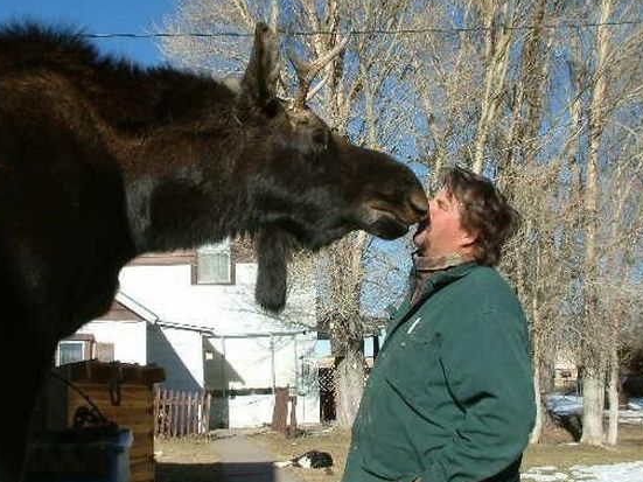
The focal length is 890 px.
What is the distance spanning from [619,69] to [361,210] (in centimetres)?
1860

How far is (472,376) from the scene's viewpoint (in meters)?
2.73

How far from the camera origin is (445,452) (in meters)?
2.78

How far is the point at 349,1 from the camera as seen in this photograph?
2002 centimetres

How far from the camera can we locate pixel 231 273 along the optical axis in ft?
86.7

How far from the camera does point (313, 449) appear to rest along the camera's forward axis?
17068mm

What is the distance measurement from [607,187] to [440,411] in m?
18.7

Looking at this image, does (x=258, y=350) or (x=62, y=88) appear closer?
(x=62, y=88)

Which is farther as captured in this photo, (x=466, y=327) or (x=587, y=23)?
(x=587, y=23)

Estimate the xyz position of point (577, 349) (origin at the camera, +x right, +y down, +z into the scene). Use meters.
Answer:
(5.85, 2.48, 20.37)

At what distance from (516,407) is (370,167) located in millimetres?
1658

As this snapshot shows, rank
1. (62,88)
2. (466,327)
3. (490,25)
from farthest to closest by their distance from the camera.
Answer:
(490,25) → (62,88) → (466,327)

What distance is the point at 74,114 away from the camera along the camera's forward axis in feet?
10.9

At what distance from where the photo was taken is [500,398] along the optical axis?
2677mm

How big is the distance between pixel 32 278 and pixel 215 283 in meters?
23.8

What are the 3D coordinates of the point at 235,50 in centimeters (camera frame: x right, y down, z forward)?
(-196, -431, 2013)

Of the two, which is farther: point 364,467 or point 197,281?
point 197,281

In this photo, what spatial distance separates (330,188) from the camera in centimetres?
401

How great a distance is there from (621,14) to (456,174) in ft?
65.7

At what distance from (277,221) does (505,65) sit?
56.1 feet

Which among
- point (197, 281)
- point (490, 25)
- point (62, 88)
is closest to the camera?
point (62, 88)

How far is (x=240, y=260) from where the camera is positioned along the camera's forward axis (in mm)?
18468

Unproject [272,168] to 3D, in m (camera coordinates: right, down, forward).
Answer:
(-0.22, -0.32, 3.94)
